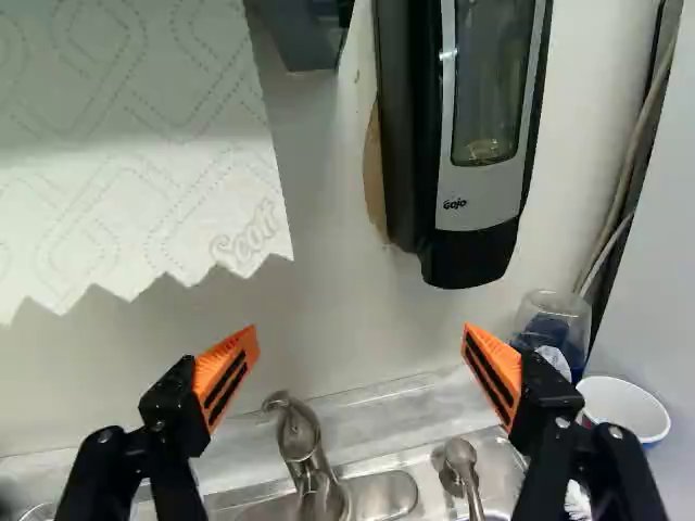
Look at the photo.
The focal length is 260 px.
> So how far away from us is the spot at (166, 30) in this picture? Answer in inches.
3.5 in
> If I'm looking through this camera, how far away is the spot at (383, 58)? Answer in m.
0.228 m
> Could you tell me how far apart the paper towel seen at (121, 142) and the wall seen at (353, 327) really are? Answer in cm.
32.2 cm
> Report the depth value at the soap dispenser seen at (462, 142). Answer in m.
0.200 m
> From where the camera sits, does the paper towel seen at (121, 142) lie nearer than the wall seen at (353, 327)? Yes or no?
yes
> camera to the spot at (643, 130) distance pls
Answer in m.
0.304 m
